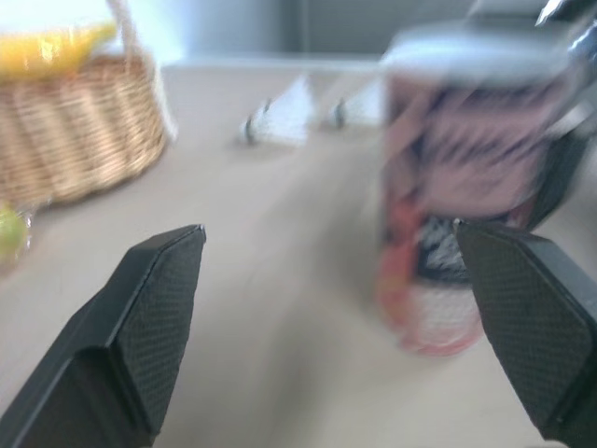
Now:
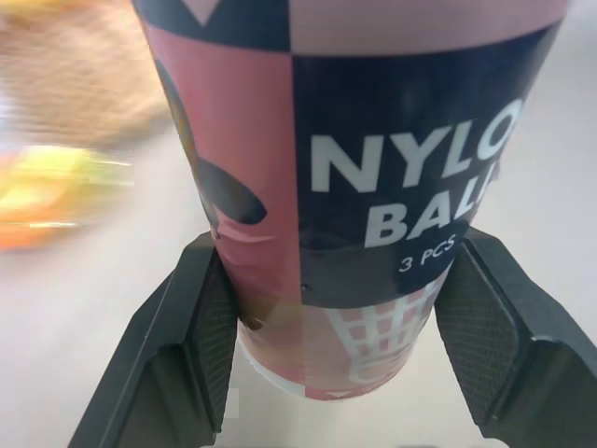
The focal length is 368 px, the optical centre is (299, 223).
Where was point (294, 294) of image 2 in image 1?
moved
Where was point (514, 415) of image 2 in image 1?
on the gripper
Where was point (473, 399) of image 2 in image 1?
on the gripper
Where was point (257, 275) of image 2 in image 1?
moved
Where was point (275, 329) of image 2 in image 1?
moved
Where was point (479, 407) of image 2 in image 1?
on the gripper
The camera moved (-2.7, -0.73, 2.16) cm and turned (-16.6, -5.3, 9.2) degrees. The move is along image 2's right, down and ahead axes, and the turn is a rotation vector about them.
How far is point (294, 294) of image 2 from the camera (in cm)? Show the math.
Match in image 1: it moved, so can't triangulate
Depth ≈ 6.2 cm
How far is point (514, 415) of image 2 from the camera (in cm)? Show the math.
Match in image 1: it moves with the camera, so can't triangulate
Depth ≈ 6.2 cm
